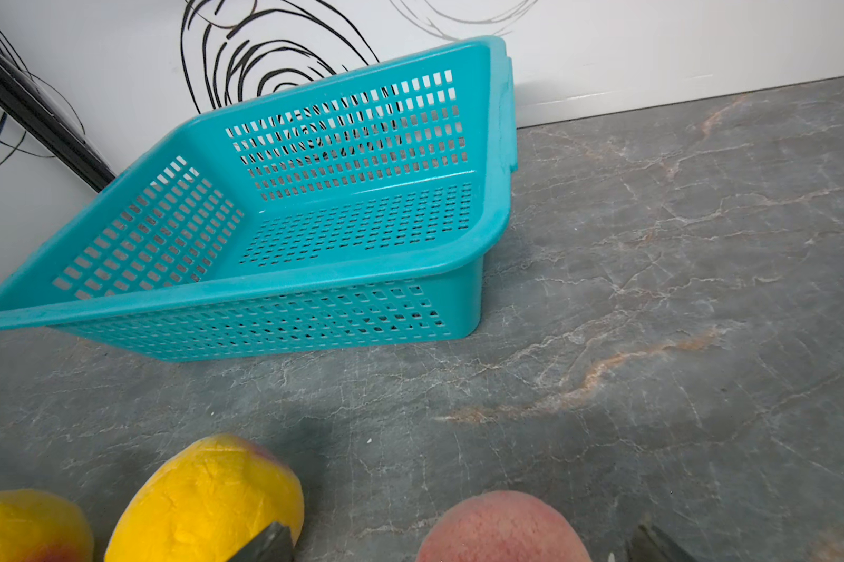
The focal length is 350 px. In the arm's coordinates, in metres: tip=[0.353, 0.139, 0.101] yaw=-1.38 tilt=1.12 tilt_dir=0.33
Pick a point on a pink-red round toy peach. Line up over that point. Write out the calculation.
Pink-red round toy peach: at (502, 559)
Spot straight below the gripper: (505, 522)
Error right in the image: about -0.001 m
Error up in the image: about -0.010 m
Image right, in the arm's axes = (cos(yaw), sin(yaw)) = (cos(-1.38), sin(-1.38)) = (0.190, -0.982)
Image up, in the arm's axes = (-sin(yaw), cos(yaw)) = (0.982, 0.190)
Move = error right * image right + error up * image up = -0.001 * (0.190, -0.982) + (-0.010) * (0.982, 0.190) = (-0.010, -0.001) m
Target = tip + move = (0.353, 0.139) + (-0.010, -0.001) = (0.343, 0.138) m
Distance to move = sqrt((-0.010)^2 + (-0.001)^2) = 0.010 m
Lined up before moving (within 0.02 m)? 0.010 < 0.02, so yes
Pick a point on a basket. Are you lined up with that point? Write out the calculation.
Basket: at (305, 224)
Spot straight below the gripper: (505, 522)
Error right in the image: about -0.218 m
Error up in the image: about 0.281 m
Image right, in the arm's axes = (cos(yaw), sin(yaw)) = (cos(-1.38), sin(-1.38)) = (0.190, -0.982)
Image up, in the arm's axes = (-sin(yaw), cos(yaw)) = (0.982, 0.190)
Move = error right * image right + error up * image up = -0.218 * (0.190, -0.982) + 0.281 * (0.982, 0.190) = (0.235, 0.267) m
Target = tip + move = (0.353, 0.139) + (0.235, 0.267) = (0.588, 0.406) m
Distance to move = sqrt(0.235^2 + 0.267^2) = 0.356 m
Lined up (within 0.02 m)? 0.356 >= 0.02, so no
